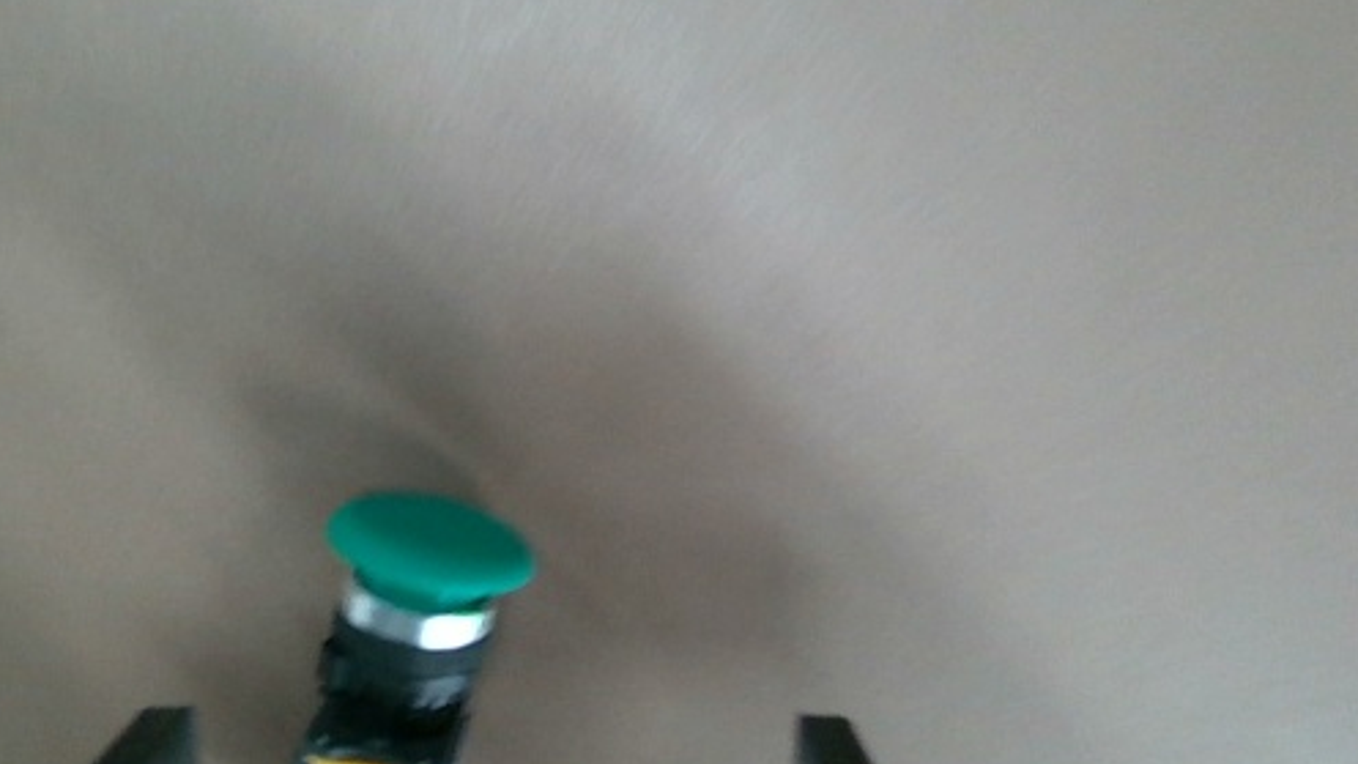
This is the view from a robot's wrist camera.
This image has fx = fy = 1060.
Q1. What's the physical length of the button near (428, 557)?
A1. 40 mm

